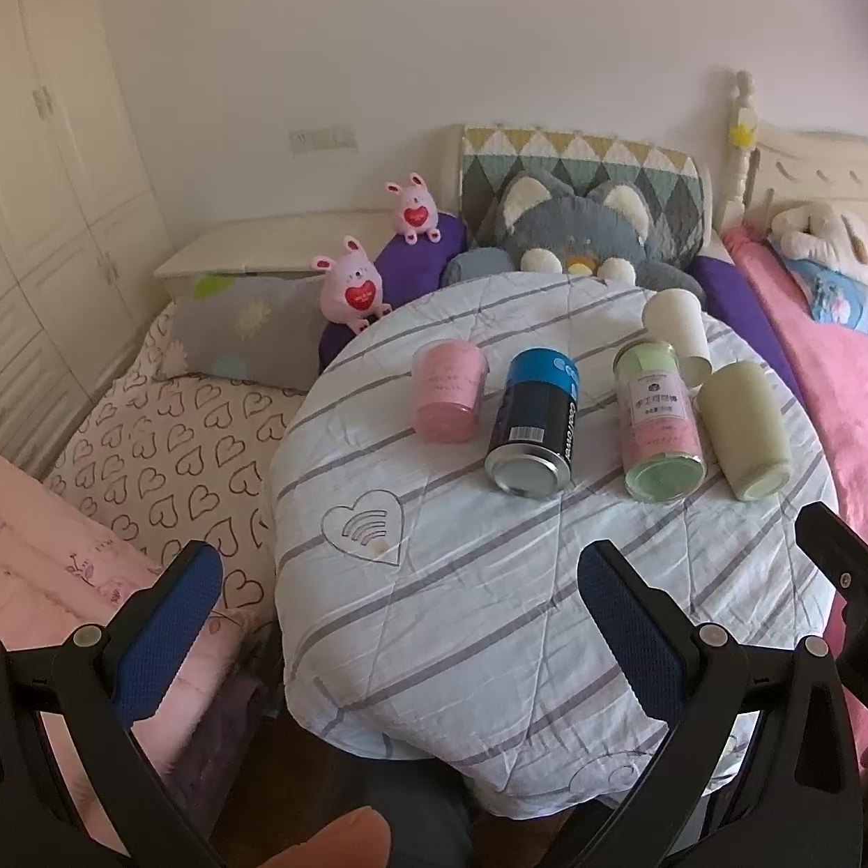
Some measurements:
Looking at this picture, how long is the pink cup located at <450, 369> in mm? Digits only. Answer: 86
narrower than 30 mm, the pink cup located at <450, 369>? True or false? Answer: false
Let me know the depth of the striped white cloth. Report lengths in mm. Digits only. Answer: 262
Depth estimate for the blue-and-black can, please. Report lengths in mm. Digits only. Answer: 287
